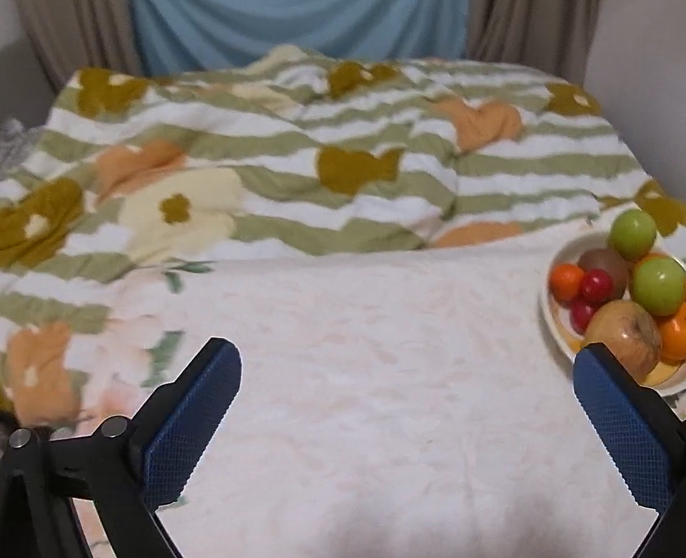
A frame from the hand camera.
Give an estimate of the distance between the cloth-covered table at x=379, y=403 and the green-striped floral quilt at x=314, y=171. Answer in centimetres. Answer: 54.7 centimeters.
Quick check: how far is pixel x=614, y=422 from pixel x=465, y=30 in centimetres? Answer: 161.0 centimeters.
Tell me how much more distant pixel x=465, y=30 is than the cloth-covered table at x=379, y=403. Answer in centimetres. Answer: 95.7 centimeters.
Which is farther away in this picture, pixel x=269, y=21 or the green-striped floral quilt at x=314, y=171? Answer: Pixel x=269, y=21.
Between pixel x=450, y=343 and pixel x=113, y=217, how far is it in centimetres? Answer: 73.6 centimeters.
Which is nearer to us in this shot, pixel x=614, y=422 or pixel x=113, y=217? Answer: Pixel x=614, y=422.
